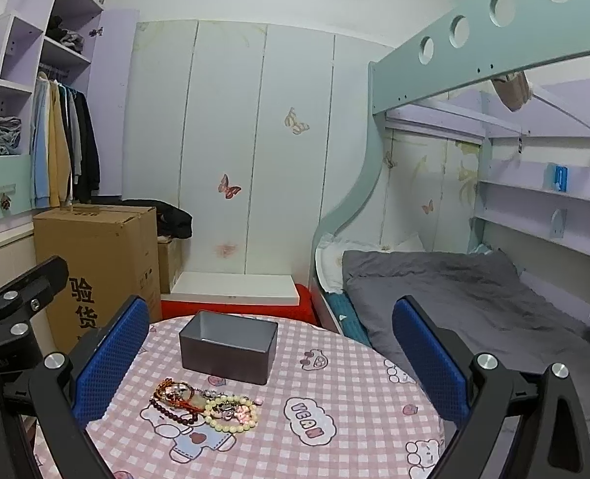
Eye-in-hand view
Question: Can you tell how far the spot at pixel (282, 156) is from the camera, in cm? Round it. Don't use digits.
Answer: One hundred fifty-nine centimetres.

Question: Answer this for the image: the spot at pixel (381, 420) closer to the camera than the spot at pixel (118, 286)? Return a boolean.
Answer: True

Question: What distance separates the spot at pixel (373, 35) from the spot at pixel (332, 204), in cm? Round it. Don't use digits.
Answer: One hundred eight centimetres.

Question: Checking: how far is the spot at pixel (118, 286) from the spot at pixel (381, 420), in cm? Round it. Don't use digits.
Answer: Ninety-two centimetres.

